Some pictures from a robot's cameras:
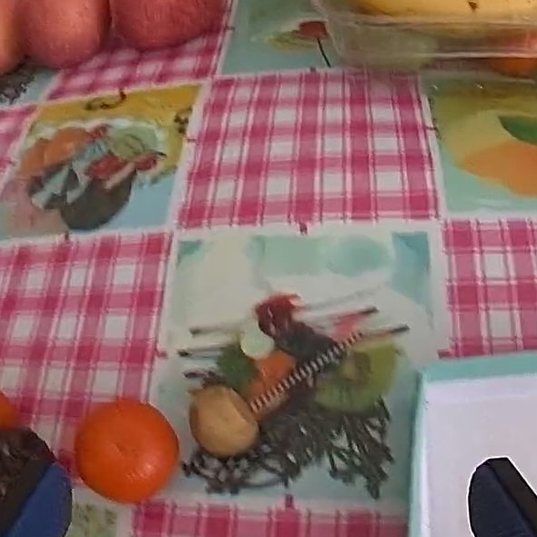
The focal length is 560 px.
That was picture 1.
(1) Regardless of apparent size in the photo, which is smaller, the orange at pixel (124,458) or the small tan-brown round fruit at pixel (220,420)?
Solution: The small tan-brown round fruit
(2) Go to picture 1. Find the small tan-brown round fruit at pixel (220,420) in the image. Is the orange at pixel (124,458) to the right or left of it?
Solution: Left
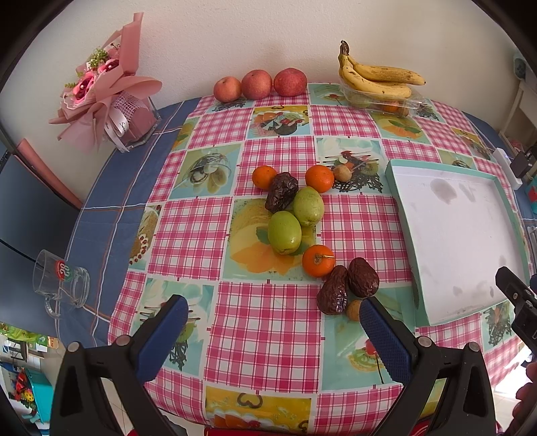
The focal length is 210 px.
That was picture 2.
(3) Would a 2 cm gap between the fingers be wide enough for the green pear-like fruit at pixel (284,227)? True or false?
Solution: False
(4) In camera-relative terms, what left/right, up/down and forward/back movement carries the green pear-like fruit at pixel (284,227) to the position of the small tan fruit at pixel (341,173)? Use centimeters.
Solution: Right 8.3 cm, up 7.8 cm, forward 3.8 cm
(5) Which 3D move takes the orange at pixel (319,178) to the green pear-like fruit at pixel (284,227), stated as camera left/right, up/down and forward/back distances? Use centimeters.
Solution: Left 4.8 cm, down 6.6 cm, back 2.7 cm
